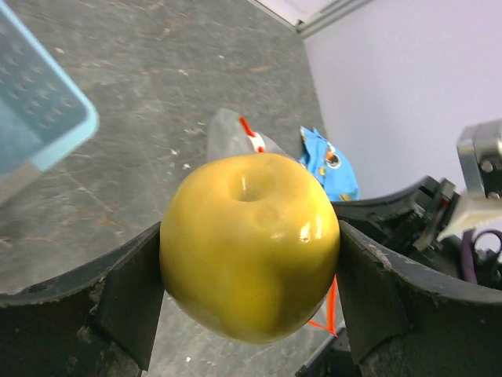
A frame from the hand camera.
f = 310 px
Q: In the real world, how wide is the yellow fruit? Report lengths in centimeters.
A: 6.5
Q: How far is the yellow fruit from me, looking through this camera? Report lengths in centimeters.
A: 9.5
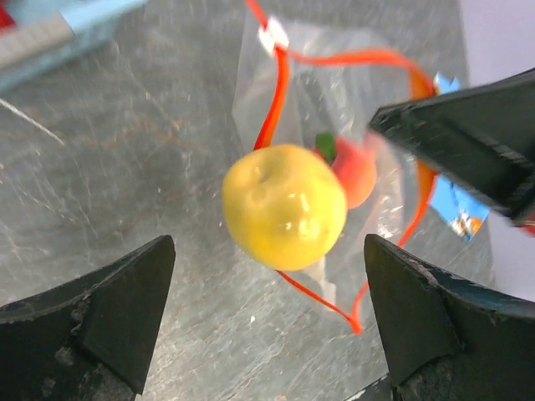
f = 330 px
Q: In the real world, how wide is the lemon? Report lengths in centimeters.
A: 7.3
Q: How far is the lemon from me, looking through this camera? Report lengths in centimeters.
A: 16.8
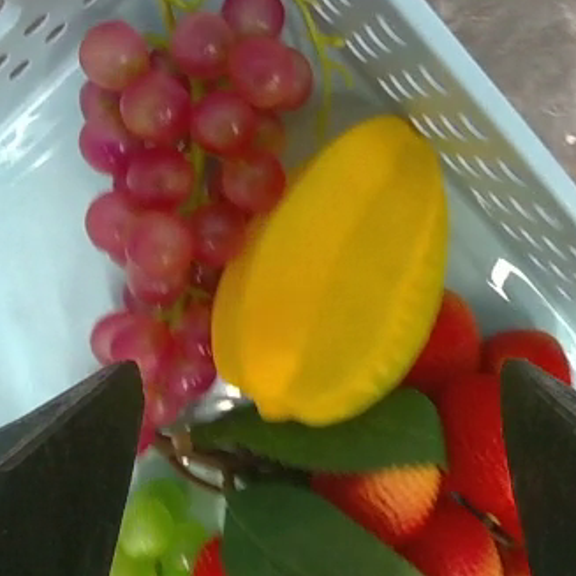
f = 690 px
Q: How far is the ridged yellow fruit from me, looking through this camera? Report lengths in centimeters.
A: 17.5
